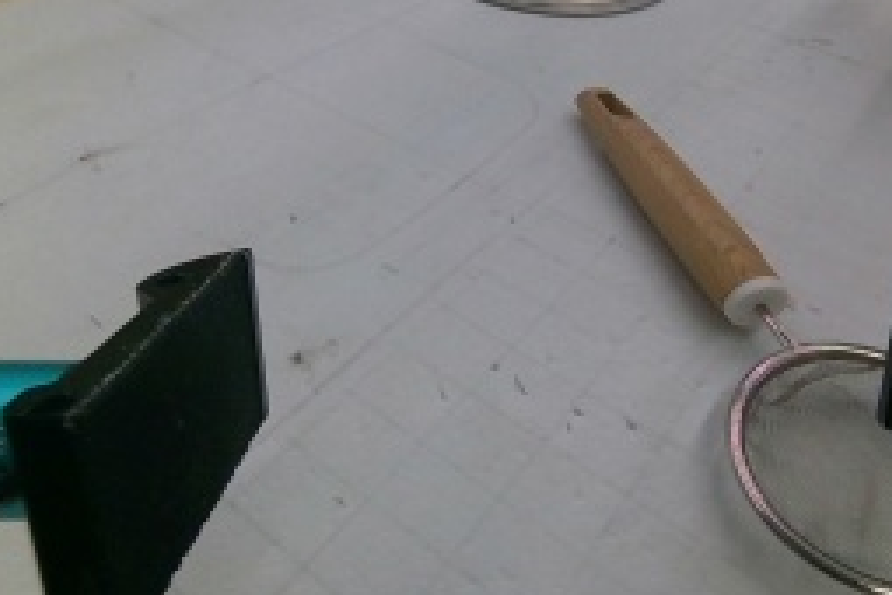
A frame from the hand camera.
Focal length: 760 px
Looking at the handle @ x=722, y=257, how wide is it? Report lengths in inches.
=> Approximately 0.8 in
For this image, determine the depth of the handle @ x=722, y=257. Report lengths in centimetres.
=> Approximately 22.1 cm
